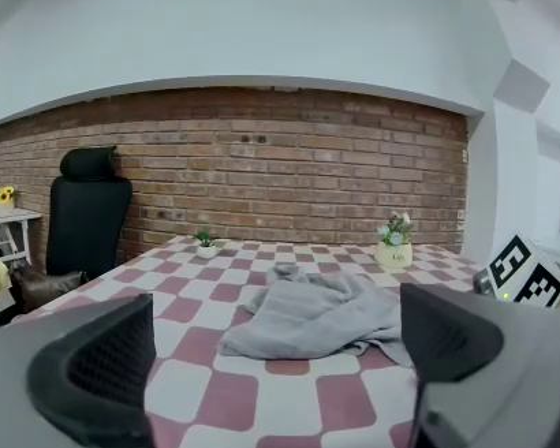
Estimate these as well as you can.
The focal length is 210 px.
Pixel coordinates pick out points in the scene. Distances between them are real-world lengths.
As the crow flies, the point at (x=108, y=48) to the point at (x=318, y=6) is 1.052 metres.
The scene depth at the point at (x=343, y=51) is 0.624 metres.
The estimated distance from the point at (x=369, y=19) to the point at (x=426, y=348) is 1.112 metres.
